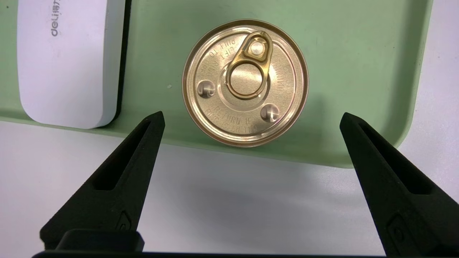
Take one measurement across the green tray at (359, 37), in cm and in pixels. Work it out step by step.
Actual span ≈ 19.2 cm
Endpoints: (124, 83), (417, 83)
Span in pixels = 417 - 124 = 293 px
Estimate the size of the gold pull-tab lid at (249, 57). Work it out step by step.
Actual span ≈ 3.4 cm
Endpoints: (242, 99), (254, 32)
Span in pixels = √((254 - 242)² + (99 - 32)²) = 68 px
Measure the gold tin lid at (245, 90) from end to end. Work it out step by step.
Actual span ≈ 6.4 cm
Endpoints: (245, 19), (245, 147)
Span in pixels = 147 - 19 = 128 px
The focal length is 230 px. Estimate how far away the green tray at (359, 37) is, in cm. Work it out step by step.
Distance from the camera = focal length · actual span / span in pixels = 230 · 19.2 / 293 = 15.1 cm
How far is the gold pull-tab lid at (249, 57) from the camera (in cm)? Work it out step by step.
Distance from the camera = focal length · actual span / span in pixels = 230 · 3.4 / 68 = 11.5 cm
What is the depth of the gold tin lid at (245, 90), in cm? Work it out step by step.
Distance from the camera = focal length · actual span / span in pixels = 230 · 6.4 / 128 = 11.5 cm
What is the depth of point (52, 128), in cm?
18.0
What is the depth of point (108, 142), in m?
0.174
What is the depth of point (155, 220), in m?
0.172
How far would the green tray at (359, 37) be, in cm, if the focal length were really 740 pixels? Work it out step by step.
Distance from the camera = focal length · actual span / span in pixels = 740 · 19.2 / 293 = 48.5 cm
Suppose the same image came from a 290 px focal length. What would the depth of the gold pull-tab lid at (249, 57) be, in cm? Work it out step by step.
Distance from the camera = focal length · actual span / span in pixels = 290 · 3.4 / 68 = 14.5 cm
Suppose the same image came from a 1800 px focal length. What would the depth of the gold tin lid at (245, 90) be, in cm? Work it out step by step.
Distance from the camera = focal length · actual span / span in pixels = 1800 · 6.4 / 128 = 90.0 cm
